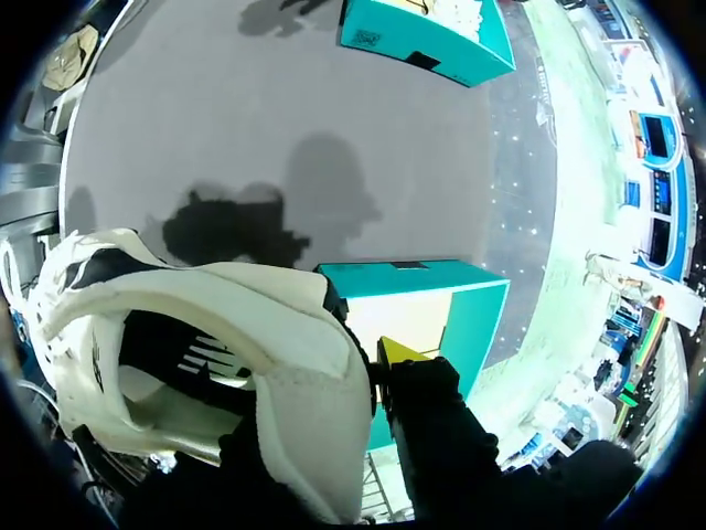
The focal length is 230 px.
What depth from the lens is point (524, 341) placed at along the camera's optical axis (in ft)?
2.234

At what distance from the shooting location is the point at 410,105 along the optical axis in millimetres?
360

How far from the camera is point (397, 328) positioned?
1.483 feet

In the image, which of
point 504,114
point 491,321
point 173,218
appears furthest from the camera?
point 504,114

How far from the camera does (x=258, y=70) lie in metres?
0.270

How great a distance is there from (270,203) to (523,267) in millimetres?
660

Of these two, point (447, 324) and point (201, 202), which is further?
point (447, 324)

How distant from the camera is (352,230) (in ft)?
1.258

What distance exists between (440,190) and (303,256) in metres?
0.278

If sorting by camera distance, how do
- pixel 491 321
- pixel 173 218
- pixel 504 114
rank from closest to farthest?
1. pixel 173 218
2. pixel 491 321
3. pixel 504 114

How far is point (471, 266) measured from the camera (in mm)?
405

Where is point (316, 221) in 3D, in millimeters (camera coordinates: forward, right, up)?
(363, -66, 52)

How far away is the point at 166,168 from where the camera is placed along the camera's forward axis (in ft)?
0.867

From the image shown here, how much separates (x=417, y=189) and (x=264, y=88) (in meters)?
0.318

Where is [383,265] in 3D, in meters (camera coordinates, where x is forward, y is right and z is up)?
(0.393, 0.042, -0.018)

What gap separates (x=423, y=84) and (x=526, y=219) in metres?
0.440

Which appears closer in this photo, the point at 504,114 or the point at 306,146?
the point at 306,146

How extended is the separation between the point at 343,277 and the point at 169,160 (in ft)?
1.126

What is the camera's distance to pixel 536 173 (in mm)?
498

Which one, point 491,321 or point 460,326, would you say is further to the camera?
point 460,326

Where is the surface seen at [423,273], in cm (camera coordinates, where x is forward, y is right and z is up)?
(35.5, 10.1, -2.9)

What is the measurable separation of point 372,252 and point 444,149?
243 mm

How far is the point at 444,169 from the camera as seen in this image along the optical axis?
40.7 cm
